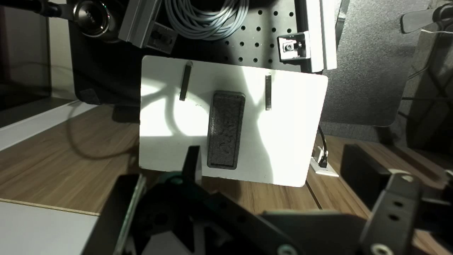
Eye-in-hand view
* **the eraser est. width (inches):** 2.2
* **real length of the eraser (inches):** 5.2
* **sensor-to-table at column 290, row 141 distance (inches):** 17.4
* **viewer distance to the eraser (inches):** 16.9
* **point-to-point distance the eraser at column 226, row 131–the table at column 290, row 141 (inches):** 4.3
